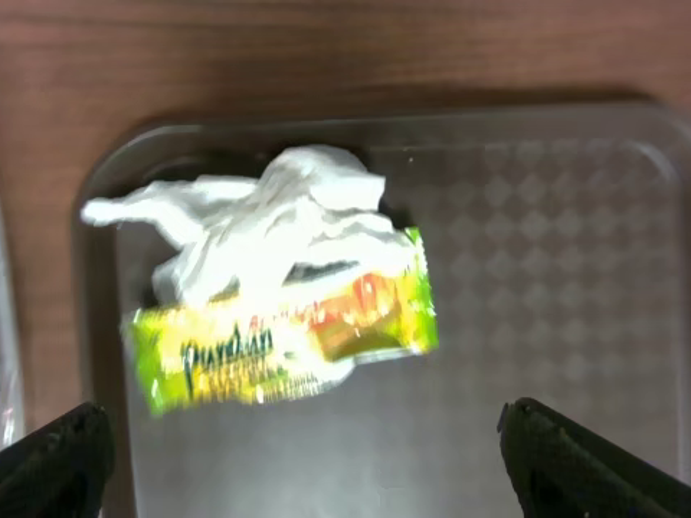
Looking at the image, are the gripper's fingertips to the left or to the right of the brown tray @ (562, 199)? left
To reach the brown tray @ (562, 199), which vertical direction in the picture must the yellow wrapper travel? up
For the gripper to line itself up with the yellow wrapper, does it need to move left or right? left
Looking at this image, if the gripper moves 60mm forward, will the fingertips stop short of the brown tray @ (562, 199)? yes
